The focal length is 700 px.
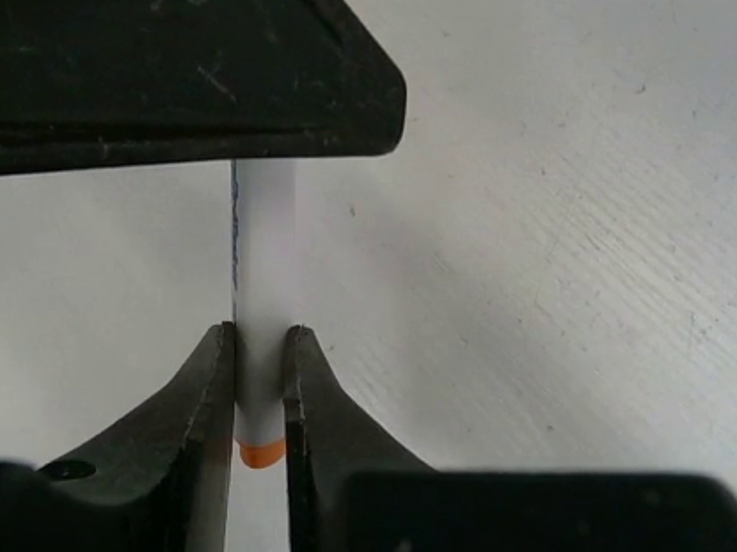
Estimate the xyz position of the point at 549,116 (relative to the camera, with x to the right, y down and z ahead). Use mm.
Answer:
(58, -52, 232)

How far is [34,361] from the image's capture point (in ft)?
0.895

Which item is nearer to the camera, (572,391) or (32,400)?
(572,391)

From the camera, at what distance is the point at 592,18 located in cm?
23.1

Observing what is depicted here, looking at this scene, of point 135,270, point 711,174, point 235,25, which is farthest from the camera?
point 135,270

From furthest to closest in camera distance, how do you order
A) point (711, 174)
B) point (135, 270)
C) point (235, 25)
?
1. point (135, 270)
2. point (711, 174)
3. point (235, 25)

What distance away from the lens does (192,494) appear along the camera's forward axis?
0.076 metres

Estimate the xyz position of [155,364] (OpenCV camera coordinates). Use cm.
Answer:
(-8.2, 3.4, 26.1)

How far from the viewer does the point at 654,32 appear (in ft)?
0.743

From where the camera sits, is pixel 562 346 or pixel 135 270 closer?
pixel 562 346

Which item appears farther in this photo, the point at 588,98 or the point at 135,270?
the point at 135,270

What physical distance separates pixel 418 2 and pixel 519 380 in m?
0.133

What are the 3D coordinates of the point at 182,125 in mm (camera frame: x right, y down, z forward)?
(-25, -21, 92)

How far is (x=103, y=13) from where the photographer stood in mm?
84

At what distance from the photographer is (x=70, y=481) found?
6.7cm

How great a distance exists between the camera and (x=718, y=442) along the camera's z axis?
0.219 meters

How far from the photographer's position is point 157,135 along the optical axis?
3.51 inches

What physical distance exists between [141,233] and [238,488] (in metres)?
0.104

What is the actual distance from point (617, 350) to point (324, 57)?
6.33 inches

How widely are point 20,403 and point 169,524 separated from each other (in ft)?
0.810

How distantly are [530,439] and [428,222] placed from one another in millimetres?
78

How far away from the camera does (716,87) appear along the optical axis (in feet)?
0.729

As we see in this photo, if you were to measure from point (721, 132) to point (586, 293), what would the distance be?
0.063 meters
